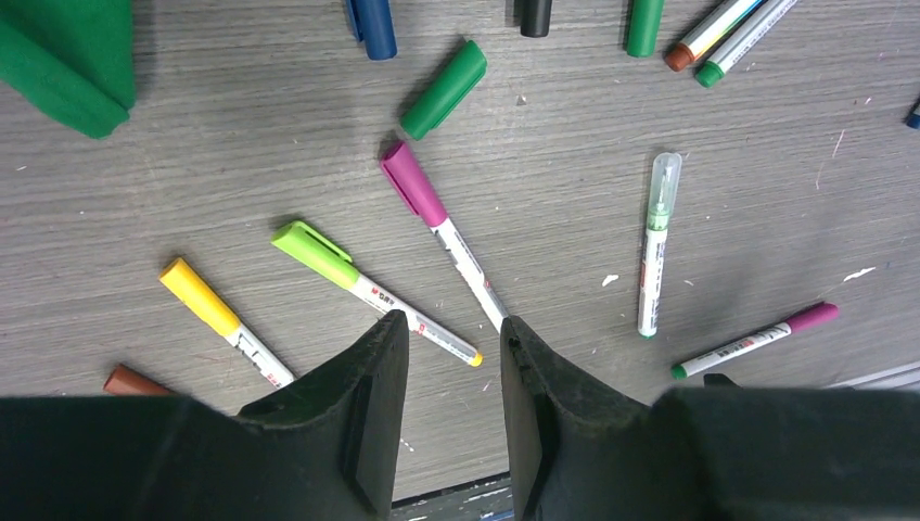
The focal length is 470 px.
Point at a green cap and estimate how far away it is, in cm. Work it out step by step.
Position in the image: (298, 239)
Endpoints: (281, 229), (358, 277)
Size in the image = √((358 − 281)² + (277 − 229)²) = 91 px
Physical size ≈ 4.1 cm
Depth = focal length × physical size ÷ size in the image = 470 × 4.1 ÷ 91 = 21.2 cm
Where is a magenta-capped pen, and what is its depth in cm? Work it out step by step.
Position in the image: (819, 314)
Endpoints: (672, 372), (836, 307)
Size in the image = √((836 − 672)² + (372 − 307)²) = 176 px
Physical size ≈ 14.3 cm
Depth = focal length × physical size ÷ size in the image = 470 × 14.3 ÷ 176 = 38.2 cm
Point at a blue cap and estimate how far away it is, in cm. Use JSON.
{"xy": [378, 49], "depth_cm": 16.4}
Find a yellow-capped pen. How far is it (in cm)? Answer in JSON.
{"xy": [180, 279], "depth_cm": 19.4}
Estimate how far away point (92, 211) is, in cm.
17.8
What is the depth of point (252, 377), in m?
0.249
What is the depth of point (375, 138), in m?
0.193
